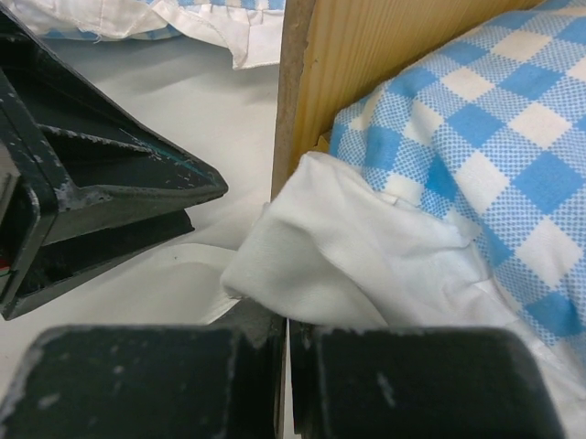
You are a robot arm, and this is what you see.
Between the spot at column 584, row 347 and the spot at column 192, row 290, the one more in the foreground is the spot at column 584, row 347.
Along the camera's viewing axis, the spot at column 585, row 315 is 7.0 centimetres out.
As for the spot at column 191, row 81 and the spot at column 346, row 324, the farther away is the spot at column 191, row 81.
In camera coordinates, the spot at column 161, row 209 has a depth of 12.5 centimetres.
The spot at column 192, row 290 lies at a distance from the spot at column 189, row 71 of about 15.3 centimetres.
